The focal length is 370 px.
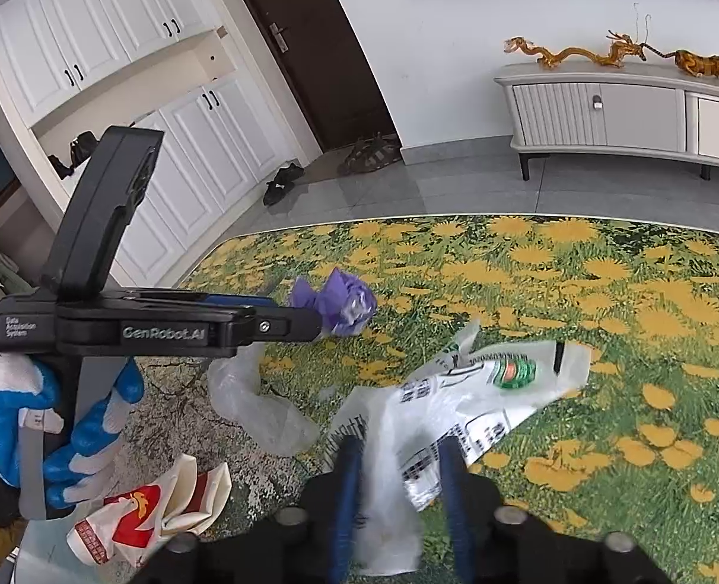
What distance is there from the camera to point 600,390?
0.129 metres

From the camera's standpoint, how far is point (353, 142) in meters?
2.521

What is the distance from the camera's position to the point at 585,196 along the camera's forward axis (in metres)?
1.013

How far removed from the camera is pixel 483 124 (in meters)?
1.419

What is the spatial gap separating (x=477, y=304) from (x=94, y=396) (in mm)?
210

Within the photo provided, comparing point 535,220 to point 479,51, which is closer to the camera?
point 535,220

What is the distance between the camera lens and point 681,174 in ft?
2.987

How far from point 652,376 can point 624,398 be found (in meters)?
0.019

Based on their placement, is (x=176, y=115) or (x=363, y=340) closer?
(x=363, y=340)

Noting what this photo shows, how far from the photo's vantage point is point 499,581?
5.2 centimetres

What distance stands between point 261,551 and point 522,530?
0.187 feet

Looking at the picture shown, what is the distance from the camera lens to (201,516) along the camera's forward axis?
0.484ft

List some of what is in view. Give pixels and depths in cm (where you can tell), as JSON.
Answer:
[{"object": "red-and-white paper bag", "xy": [150, 517]}, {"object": "printed white plastic bag", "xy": [483, 393], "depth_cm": 12.9}]

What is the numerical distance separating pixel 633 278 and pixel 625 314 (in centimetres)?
3.1

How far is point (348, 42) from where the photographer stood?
76.40 inches

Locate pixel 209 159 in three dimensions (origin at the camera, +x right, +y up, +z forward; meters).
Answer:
(-0.959, 0.871, 2.086)

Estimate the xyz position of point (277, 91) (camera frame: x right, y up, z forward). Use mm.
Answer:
(-611, 1469, 2313)
